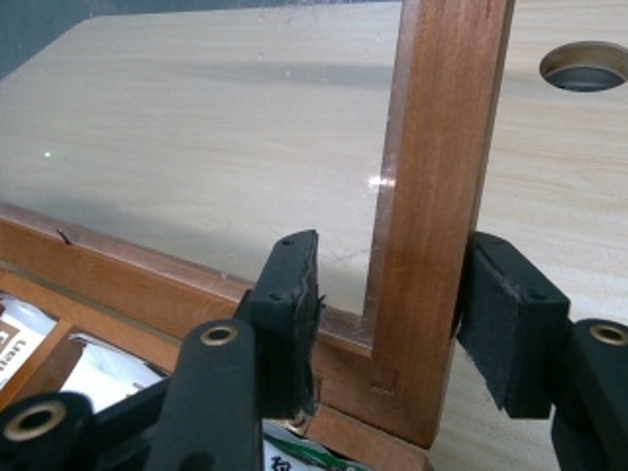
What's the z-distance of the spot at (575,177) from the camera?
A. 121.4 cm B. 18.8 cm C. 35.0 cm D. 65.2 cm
B
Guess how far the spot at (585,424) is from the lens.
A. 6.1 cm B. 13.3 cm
A
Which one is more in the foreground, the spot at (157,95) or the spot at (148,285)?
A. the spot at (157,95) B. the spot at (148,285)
B
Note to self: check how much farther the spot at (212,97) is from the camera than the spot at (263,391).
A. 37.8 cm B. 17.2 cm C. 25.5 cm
C
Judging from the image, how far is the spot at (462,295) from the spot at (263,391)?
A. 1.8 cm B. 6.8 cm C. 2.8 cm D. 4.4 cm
D
